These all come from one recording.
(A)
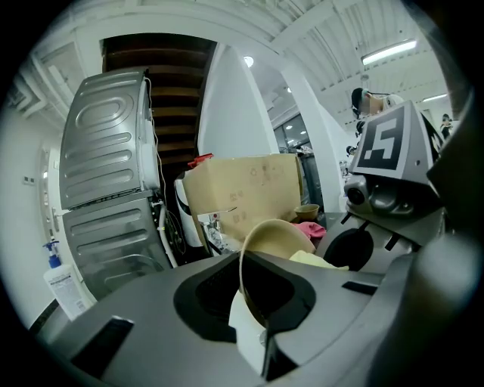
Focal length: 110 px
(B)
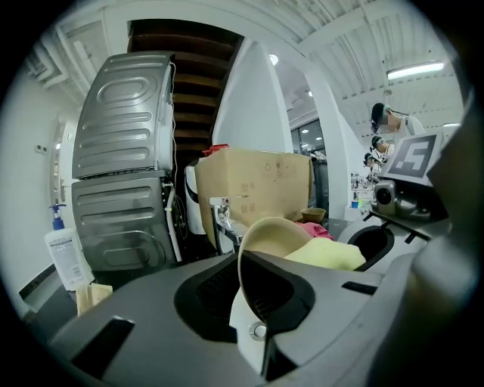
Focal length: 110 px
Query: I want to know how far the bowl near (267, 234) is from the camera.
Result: 13.6 cm
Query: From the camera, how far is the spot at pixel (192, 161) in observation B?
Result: 203.3 cm
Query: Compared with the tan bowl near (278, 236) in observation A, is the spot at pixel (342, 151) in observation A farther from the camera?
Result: yes
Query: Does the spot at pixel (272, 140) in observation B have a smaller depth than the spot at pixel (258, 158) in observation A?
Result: no
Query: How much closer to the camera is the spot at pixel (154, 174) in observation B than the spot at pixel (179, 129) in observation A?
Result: 100.3 cm
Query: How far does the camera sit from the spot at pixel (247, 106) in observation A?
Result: 83.6 cm
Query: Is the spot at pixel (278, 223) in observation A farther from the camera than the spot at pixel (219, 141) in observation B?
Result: no
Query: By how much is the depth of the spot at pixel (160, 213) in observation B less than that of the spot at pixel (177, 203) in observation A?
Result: 73.7 cm
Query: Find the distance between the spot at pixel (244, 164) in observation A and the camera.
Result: 39.3 cm
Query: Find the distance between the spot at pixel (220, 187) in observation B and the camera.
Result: 38.9 cm
